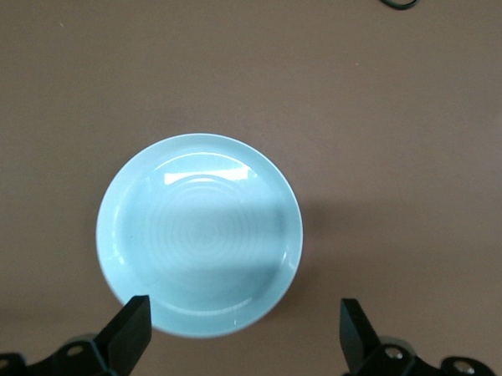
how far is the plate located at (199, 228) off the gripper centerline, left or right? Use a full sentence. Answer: The horizontal offset in the image from the tool tip to the plate located at (199, 228) is 2.1 in to the left.
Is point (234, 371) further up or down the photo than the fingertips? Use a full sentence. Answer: Point (234, 371) is further down in the photo.
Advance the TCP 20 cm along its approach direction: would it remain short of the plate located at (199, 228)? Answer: no
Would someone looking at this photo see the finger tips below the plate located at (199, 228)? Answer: Yes.
